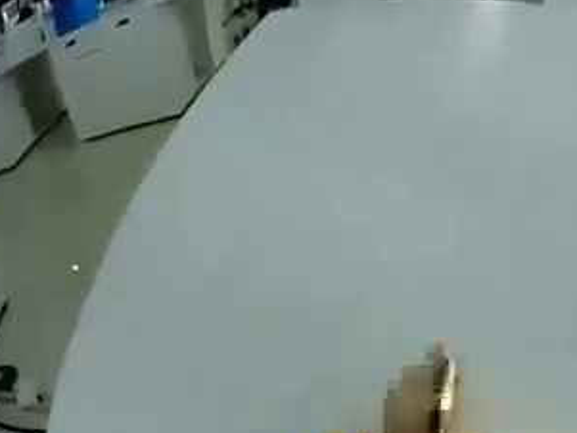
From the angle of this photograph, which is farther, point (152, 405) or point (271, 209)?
point (271, 209)

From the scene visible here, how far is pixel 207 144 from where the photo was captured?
0.350 meters

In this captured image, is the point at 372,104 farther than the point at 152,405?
Yes

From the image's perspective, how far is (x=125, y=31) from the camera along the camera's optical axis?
7.479 feet

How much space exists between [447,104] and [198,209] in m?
0.228

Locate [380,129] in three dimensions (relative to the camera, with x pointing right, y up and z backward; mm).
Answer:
(71, 70, -313)

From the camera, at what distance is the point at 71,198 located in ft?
7.118

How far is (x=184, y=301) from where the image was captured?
215 millimetres

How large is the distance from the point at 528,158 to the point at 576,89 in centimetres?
18.0

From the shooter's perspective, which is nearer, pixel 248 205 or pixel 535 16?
pixel 248 205

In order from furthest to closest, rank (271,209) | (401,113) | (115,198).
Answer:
(115,198) > (401,113) > (271,209)

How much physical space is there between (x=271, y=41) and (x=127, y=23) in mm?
2171

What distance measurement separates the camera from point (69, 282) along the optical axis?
5.211ft

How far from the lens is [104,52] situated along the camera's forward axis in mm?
2363

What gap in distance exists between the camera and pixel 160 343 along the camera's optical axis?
0.197 meters

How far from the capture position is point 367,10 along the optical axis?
0.697 metres

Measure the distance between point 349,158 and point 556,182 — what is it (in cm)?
14.7

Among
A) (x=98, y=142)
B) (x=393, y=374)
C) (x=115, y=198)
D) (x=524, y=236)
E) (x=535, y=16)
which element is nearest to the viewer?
(x=393, y=374)

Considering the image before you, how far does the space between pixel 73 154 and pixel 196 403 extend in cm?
303.5

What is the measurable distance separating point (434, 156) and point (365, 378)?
0.570 feet

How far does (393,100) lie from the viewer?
0.352 m

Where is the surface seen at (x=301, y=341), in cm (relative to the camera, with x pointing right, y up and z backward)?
(0.5, -5.7, -17.9)

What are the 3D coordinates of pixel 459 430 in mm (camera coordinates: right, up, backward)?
(61, -82, -129)
